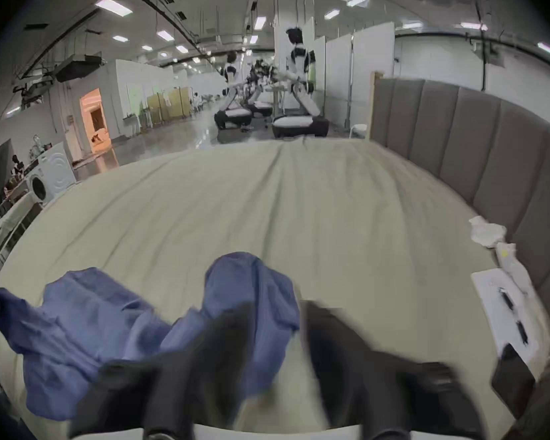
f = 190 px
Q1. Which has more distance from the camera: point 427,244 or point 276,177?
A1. point 276,177

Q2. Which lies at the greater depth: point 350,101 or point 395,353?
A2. point 350,101

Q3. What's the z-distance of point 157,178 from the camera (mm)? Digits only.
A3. 553

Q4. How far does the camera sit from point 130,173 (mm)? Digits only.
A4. 643

